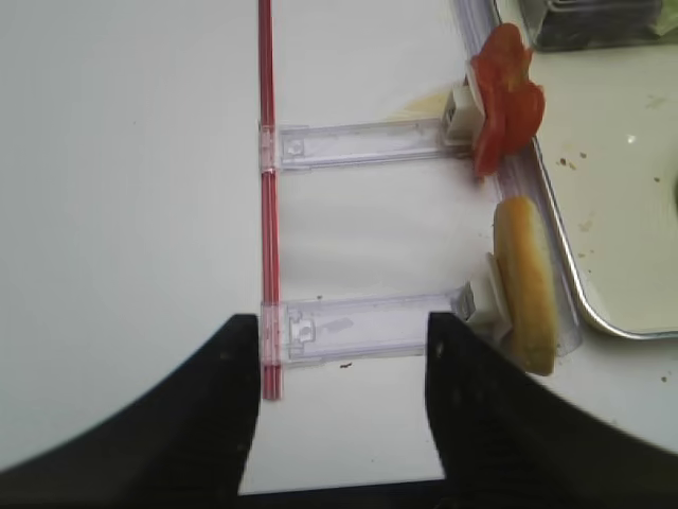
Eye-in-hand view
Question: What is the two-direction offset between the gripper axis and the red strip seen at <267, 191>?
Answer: left 5.0 cm, then down 3.8 cm

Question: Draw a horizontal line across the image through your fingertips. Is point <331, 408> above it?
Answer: no

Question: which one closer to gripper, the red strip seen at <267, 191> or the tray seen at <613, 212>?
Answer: the red strip

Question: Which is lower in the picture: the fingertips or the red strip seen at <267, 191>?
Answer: the fingertips

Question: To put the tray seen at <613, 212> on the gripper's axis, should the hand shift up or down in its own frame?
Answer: down

